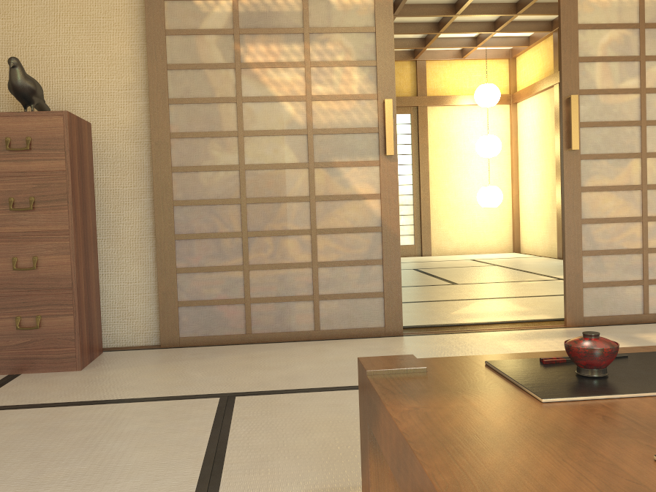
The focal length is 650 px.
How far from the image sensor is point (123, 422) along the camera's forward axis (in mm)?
2187

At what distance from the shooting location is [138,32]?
3493 millimetres

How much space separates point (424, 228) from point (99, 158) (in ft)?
22.0

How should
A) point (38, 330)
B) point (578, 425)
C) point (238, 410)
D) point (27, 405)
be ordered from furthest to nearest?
1. point (38, 330)
2. point (27, 405)
3. point (238, 410)
4. point (578, 425)

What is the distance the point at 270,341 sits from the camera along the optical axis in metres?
3.53

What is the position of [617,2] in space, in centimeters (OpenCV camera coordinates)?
(161, -136, 363)

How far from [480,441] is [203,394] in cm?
173

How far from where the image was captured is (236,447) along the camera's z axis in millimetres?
1916

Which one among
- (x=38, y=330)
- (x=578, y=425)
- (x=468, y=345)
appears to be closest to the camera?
(x=578, y=425)

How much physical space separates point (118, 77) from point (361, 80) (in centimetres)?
132

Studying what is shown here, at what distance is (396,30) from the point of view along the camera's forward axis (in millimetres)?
8084

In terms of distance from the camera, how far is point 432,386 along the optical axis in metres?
1.26

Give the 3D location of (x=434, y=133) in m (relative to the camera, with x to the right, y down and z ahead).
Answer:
(1.59, -1.67, 9.66)

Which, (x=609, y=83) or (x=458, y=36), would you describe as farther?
(x=458, y=36)

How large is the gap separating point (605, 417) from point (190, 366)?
7.35ft

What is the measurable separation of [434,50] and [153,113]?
6.95 m

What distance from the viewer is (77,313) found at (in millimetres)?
2960

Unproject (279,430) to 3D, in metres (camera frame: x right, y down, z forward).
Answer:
(-0.16, 0.59, 2.06)

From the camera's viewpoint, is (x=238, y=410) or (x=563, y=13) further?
(x=563, y=13)

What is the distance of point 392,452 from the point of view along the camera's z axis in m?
1.09

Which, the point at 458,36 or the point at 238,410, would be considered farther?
the point at 458,36

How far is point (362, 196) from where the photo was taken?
11.6 ft

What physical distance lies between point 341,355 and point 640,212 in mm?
1939
